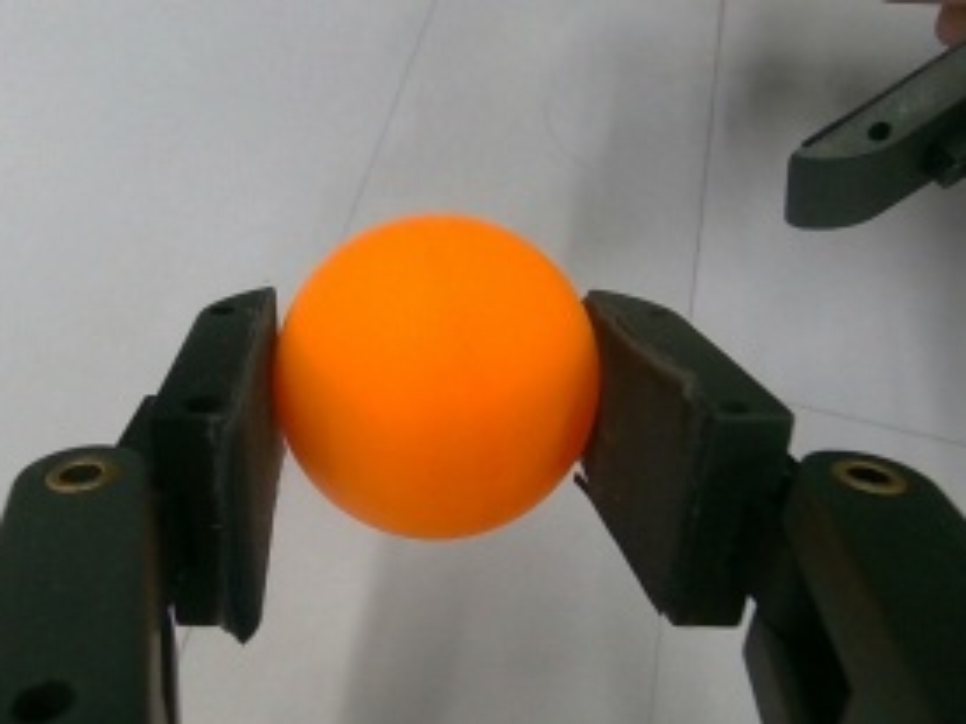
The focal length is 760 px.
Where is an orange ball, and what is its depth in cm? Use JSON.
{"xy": [435, 365], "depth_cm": 7.4}
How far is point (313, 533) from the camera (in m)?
0.164
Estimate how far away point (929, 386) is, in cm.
18.4
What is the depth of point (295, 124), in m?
0.227
